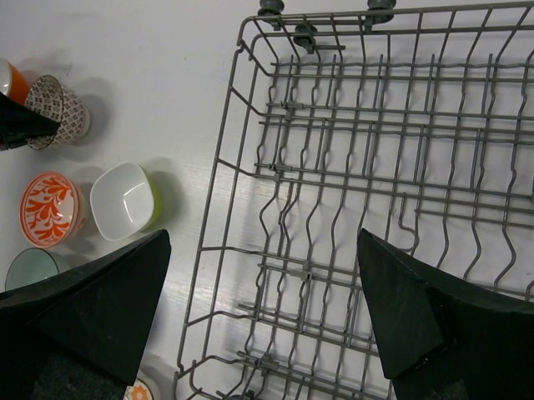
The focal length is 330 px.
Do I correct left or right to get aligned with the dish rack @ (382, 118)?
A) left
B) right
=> B
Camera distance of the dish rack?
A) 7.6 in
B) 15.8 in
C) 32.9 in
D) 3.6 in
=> B
